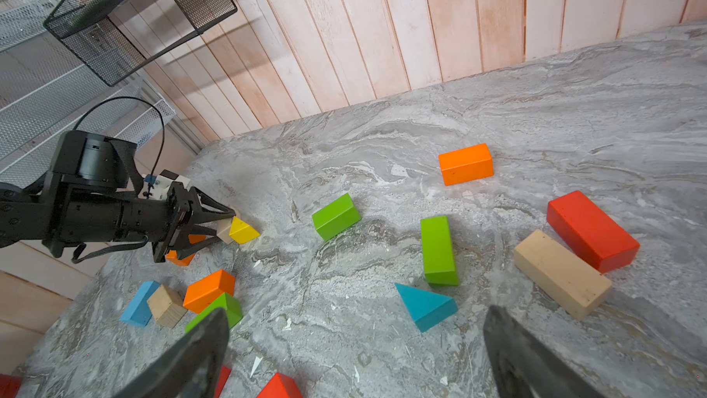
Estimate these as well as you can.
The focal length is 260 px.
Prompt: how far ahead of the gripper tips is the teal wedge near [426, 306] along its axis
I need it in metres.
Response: 0.098 metres

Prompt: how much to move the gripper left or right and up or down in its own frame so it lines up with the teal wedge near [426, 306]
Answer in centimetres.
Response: 6.0 centimetres right and 11.7 centimetres down

